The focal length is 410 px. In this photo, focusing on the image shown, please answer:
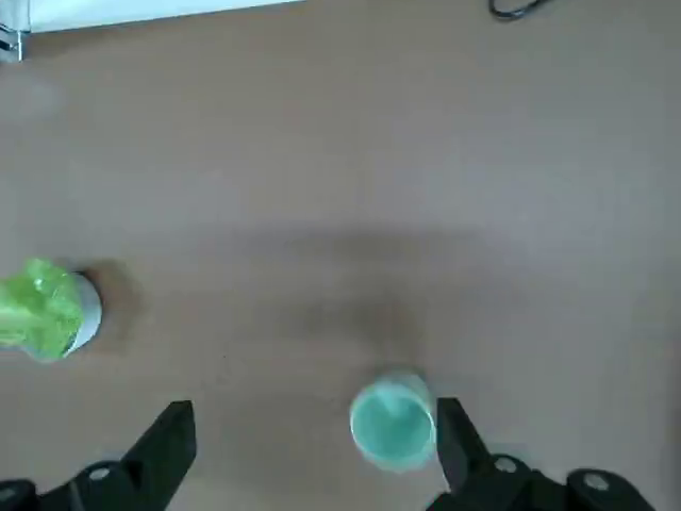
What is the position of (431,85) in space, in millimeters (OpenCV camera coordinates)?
(92, -176, 421)

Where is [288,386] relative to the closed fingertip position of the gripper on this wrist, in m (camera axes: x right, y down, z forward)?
(-0.054, 0.100, 0.334)

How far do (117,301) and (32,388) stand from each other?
0.21 meters

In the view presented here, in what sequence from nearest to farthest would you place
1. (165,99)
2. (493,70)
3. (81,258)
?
(493,70)
(165,99)
(81,258)

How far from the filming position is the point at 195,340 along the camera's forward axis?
0.52 meters

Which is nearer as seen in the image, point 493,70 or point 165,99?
point 493,70

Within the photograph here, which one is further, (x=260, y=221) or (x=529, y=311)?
(x=260, y=221)

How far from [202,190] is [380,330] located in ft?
0.89

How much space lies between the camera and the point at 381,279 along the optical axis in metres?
0.45

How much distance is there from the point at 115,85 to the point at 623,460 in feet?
2.33

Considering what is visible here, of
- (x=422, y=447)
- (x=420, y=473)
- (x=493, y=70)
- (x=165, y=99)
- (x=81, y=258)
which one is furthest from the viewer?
(x=81, y=258)

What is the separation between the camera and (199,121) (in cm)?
49.4

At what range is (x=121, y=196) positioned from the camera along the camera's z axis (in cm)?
53.2

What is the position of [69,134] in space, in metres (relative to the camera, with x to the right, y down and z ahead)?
(-0.364, -0.164, 0.546)

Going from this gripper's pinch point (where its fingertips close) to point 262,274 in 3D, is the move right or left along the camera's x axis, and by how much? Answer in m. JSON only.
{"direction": "left", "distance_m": 0.085}

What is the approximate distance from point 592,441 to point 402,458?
0.633ft

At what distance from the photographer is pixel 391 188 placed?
441mm

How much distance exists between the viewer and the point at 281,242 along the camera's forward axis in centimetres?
47.8

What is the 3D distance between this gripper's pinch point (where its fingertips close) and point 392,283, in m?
0.30

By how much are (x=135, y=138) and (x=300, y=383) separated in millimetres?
369

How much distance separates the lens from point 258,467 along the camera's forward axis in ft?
1.67

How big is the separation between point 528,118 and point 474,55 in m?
0.08

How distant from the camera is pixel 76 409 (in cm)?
58.1

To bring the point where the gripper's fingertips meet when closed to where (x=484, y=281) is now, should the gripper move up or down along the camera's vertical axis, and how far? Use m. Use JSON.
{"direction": "up", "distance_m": 0.030}

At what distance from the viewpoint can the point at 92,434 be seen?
0.58 metres

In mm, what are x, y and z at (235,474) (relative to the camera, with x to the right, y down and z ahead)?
(-135, 275, 519)
